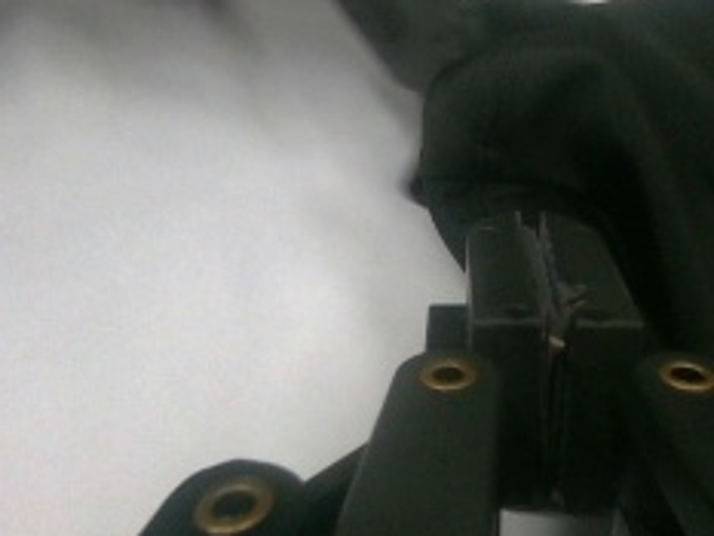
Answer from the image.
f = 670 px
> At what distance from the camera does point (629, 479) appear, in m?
0.072
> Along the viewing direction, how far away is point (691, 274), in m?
0.158
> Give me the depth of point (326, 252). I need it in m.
0.202
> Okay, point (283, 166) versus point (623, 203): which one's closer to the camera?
point (623, 203)
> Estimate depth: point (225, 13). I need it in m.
0.267
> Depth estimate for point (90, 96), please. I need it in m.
0.243
